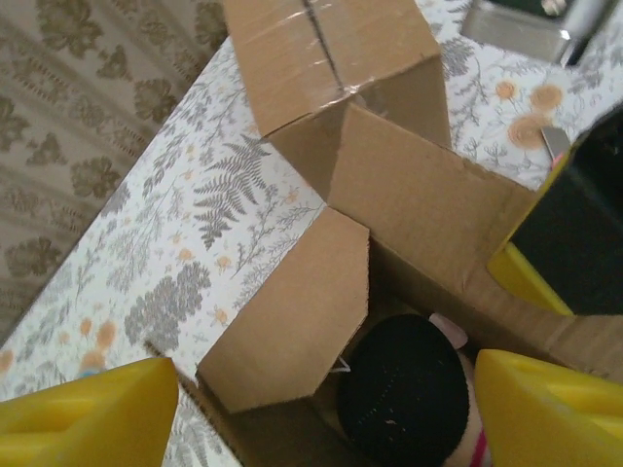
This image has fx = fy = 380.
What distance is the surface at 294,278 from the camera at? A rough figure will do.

0.22 meters

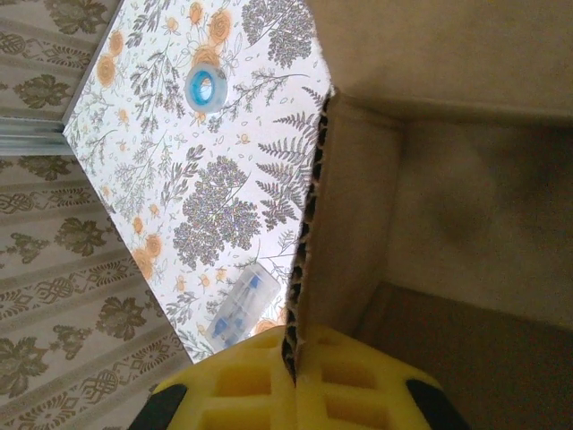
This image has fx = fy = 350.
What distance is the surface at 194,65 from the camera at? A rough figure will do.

0.38 meters

